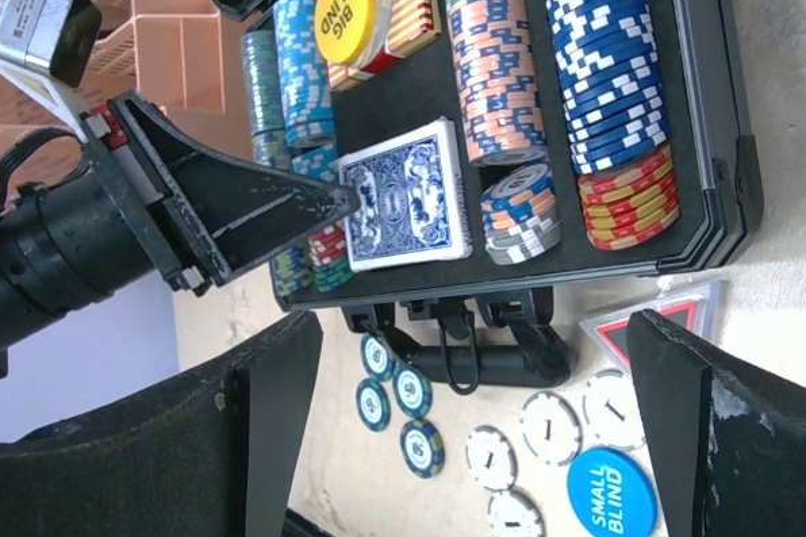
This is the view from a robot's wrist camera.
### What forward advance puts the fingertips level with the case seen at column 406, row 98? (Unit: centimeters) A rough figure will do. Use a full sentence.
For the fingertips to be even with the case seen at column 406, row 98, the arm must advance 17cm.

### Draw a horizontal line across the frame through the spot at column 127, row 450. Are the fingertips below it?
No.

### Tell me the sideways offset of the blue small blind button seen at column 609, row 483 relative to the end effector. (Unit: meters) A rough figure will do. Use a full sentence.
The arm's lateral step to align the jaws with the blue small blind button seen at column 609, row 483 is 0.07m right.

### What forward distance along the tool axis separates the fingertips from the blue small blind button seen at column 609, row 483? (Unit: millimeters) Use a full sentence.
The along-axis distance from the fingertips to the blue small blind button seen at column 609, row 483 works out to 14mm.

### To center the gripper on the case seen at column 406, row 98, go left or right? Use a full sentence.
To reach the case seen at column 406, row 98, the hand has to go left.

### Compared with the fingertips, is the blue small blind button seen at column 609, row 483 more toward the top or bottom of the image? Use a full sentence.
The blue small blind button seen at column 609, row 483 is closer to the bottom edge than the fingertips.

